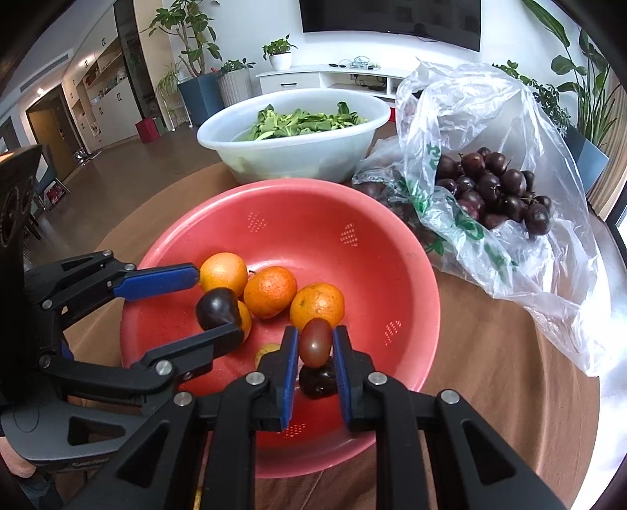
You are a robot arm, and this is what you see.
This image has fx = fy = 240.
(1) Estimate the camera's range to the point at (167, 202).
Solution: 11.5 inches.
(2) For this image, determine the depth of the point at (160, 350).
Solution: 3.4 inches.
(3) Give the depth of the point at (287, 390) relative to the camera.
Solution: 3.0 inches.
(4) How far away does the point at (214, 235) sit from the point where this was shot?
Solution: 7.2 inches.
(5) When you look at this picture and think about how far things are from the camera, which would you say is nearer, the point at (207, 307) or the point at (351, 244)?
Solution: The point at (207, 307).
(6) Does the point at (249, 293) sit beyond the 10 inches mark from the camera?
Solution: Nope.
